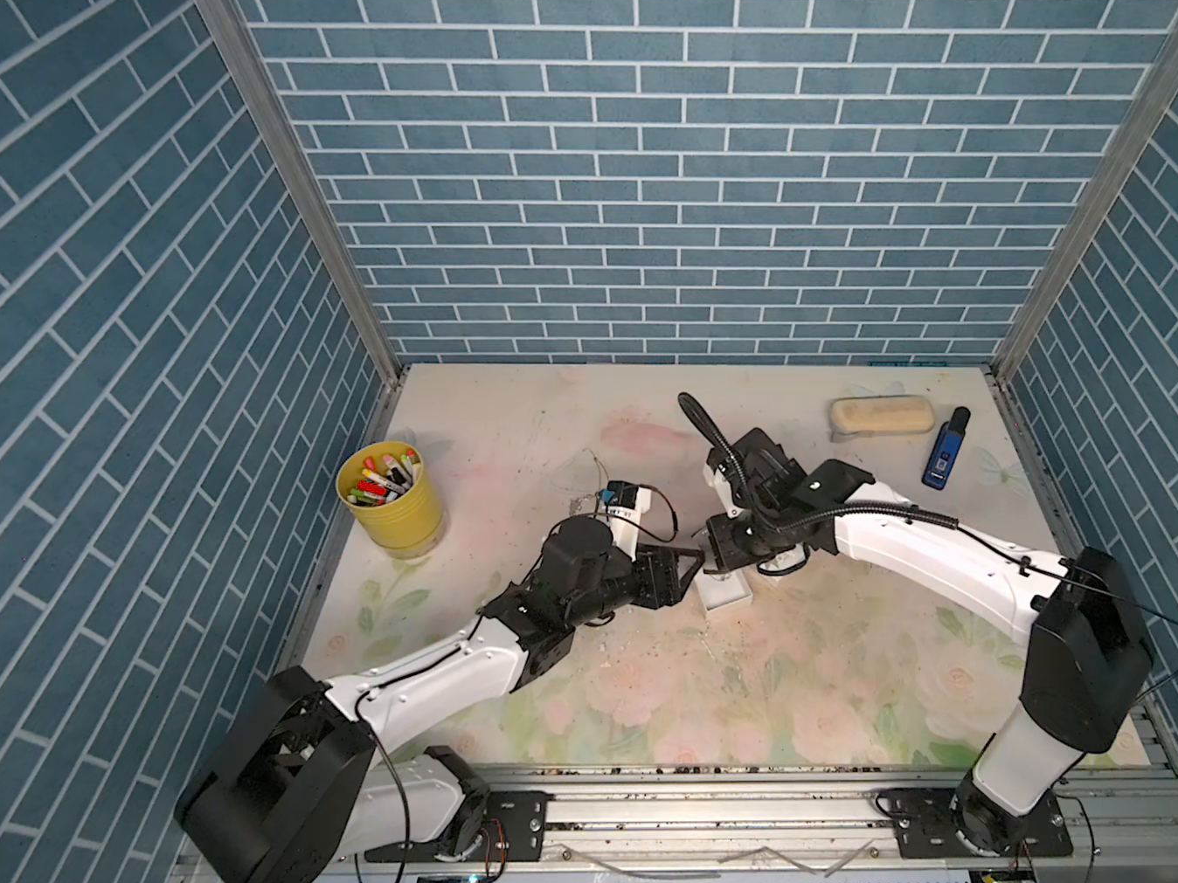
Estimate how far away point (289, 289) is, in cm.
94.7
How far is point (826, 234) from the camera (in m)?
1.05
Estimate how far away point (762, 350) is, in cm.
125.5
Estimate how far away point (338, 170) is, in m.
0.96
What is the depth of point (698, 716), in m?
0.84
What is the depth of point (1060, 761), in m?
0.54
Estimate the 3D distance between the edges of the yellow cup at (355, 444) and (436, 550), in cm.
19.3
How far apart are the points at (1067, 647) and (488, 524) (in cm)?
81.0
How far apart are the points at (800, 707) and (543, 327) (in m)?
0.78
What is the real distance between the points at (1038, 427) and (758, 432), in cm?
77.7
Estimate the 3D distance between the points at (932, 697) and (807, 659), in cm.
16.8
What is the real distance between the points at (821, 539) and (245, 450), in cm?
74.8
